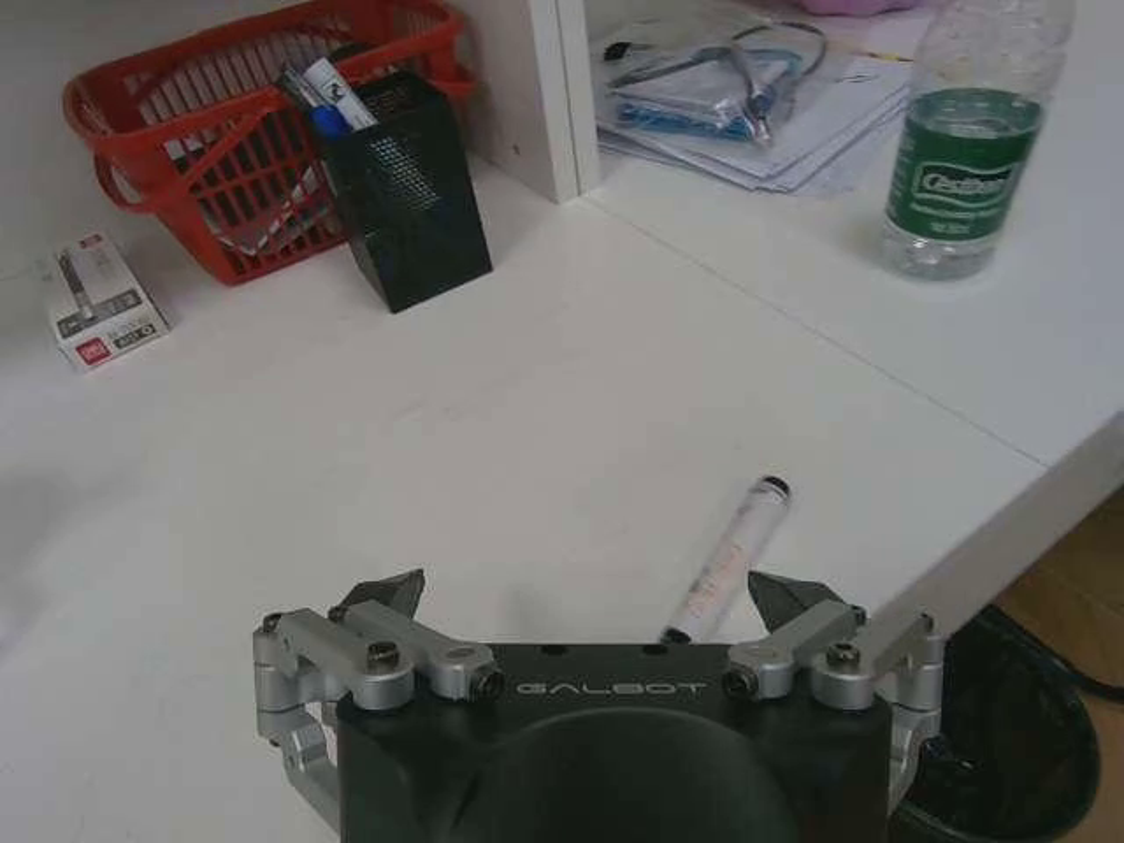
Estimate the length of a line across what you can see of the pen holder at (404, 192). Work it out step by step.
Real size ≈ 13.1 cm
Edges: (368, 83), (438, 293)
Size in the image = √((438 − 368)² + (293 − 83)²) = 221 px
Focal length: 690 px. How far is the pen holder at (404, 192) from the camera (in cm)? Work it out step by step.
Distance from the camera = focal length × real size ÷ size in the image = 690 × 13.1 ÷ 221 = 40.9 cm
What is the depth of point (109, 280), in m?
0.46
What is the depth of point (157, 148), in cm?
38.8
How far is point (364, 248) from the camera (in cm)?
39.9
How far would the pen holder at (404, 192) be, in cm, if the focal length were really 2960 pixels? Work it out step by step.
Distance from the camera = focal length × real size ÷ size in the image = 2960 × 13.1 ÷ 221 = 175.5 cm
